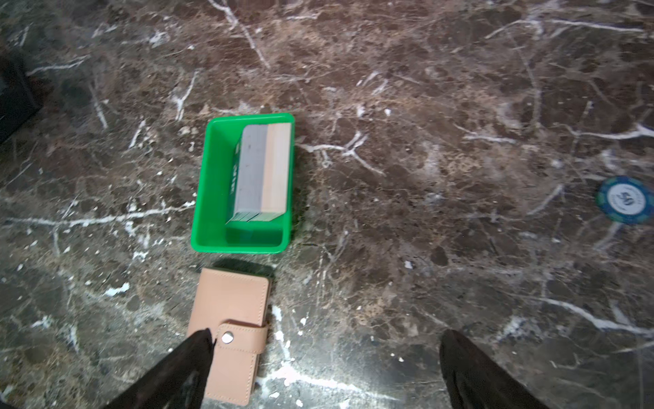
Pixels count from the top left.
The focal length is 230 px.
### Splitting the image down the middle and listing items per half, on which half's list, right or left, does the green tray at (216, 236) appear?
left

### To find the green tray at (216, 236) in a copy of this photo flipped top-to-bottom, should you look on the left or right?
left

